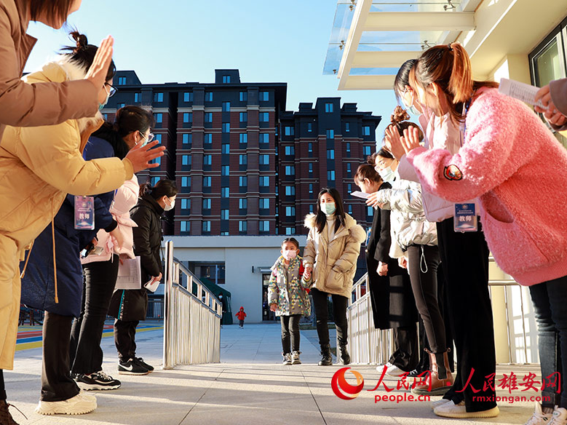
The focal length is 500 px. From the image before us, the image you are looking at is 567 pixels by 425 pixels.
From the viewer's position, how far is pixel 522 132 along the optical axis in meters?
1.84

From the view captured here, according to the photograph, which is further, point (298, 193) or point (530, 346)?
point (298, 193)

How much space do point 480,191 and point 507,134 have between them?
226 mm

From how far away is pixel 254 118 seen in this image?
46.2m

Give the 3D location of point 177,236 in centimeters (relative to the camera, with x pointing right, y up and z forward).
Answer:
(-857, -198, 4024)

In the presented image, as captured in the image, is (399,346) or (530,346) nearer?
(399,346)

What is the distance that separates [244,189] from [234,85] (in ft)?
32.8

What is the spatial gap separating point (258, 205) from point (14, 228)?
42.8 m

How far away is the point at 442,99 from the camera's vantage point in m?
2.20

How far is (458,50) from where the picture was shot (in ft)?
7.06

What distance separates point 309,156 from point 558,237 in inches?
1848

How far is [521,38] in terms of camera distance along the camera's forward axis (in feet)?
17.1

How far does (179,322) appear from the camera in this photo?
5413 millimetres

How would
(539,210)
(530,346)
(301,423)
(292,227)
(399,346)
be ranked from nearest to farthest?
(539,210), (301,423), (399,346), (530,346), (292,227)

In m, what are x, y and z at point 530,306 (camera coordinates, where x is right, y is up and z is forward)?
(2.72, -1.03, 5.44)

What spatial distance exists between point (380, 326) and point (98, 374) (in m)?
2.60

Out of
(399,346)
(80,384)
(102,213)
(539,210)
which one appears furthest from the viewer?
(399,346)

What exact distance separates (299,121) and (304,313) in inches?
1726

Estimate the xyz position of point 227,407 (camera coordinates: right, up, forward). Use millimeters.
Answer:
(-293, -1022, 2590)

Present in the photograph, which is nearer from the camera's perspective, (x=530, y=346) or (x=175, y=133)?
(x=530, y=346)

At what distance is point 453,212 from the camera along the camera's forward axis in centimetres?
228

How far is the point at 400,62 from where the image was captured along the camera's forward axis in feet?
21.3

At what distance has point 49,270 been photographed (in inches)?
94.9
